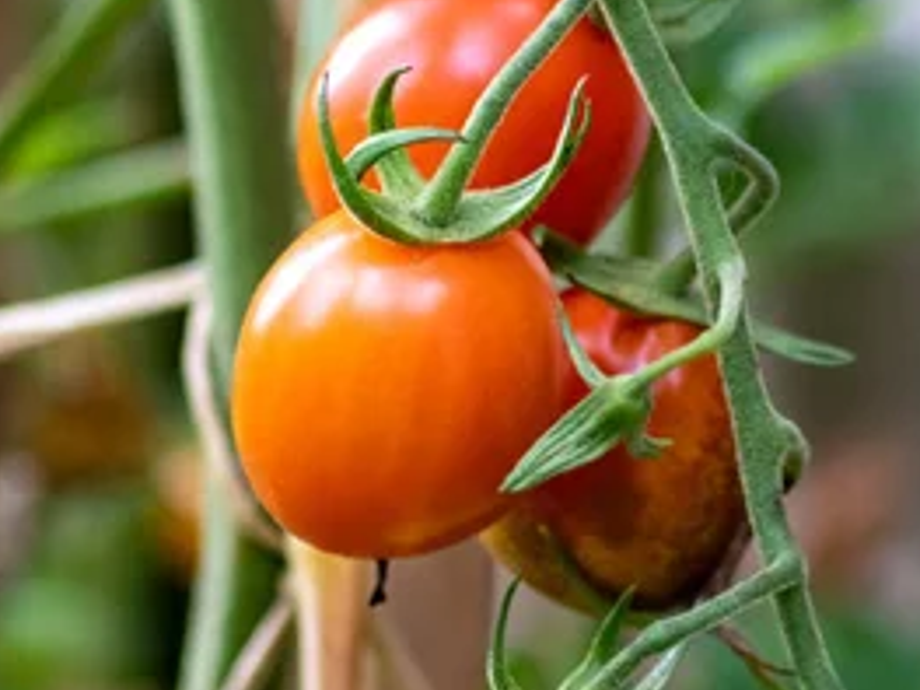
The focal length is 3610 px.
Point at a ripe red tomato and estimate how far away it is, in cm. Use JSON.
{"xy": [393, 387], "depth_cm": 36.6}
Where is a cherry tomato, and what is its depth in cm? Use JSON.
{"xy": [460, 71], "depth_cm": 38.9}
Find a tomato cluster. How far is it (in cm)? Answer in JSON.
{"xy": [484, 316], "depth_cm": 36.6}
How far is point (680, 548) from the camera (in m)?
0.39
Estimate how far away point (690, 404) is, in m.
0.39
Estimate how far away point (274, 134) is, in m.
0.50
